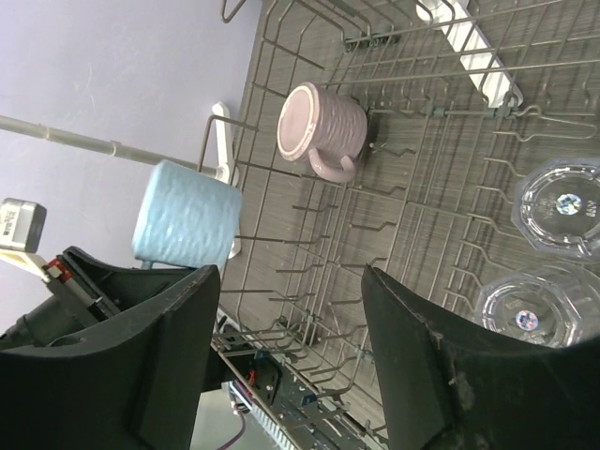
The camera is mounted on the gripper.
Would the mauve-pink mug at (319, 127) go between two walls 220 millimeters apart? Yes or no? Yes.
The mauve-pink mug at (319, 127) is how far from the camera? About 44.0 centimeters from the camera.
